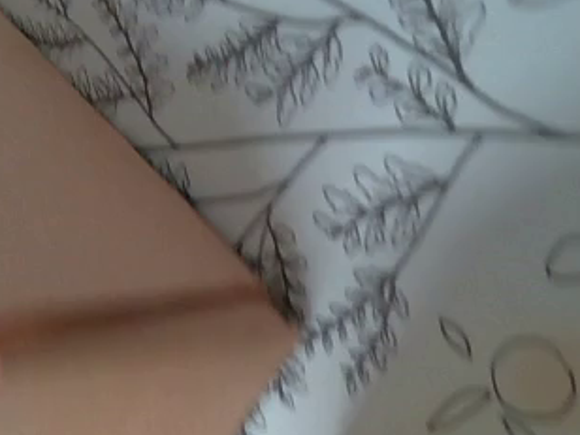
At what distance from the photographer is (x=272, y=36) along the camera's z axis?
0.095 metres

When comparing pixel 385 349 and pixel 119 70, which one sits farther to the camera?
pixel 119 70

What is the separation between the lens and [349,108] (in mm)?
88

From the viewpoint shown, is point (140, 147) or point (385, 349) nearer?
point (385, 349)

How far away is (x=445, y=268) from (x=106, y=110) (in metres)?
0.063

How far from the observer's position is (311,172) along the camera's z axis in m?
0.092

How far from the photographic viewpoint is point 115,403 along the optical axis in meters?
0.081

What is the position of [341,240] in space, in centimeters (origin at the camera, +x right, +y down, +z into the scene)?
(0.6, 0.3, 9.0)

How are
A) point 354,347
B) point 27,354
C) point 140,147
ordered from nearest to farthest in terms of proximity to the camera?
point 27,354, point 354,347, point 140,147

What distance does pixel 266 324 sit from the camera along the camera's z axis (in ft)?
0.308

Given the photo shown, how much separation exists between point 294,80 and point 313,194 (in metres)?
0.015

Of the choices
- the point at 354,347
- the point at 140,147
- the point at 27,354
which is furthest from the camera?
the point at 140,147

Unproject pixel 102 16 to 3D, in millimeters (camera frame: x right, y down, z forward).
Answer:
(-29, -31, 116)

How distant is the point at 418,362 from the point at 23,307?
0.143 ft

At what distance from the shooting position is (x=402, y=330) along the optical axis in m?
0.086

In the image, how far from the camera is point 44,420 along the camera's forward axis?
75 millimetres

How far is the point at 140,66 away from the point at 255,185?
0.028 m

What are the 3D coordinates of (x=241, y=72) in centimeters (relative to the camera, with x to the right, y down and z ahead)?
(-0.6, -1.9, 9.8)

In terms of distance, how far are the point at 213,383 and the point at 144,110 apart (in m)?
0.044

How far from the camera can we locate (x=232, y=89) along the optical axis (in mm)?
100

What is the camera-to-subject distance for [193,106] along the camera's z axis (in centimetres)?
10.5
